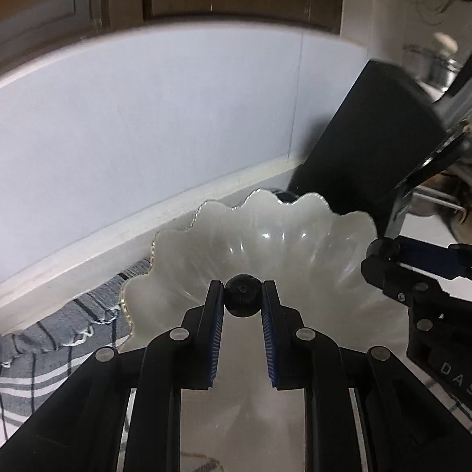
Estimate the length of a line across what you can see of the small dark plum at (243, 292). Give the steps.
Real span ≈ 2.2 cm
Opposite edges: (243, 274), (243, 317)
Apparent span = 317 - 274 = 43 px
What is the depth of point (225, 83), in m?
0.228
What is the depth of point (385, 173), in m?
0.219
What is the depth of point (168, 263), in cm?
22.3
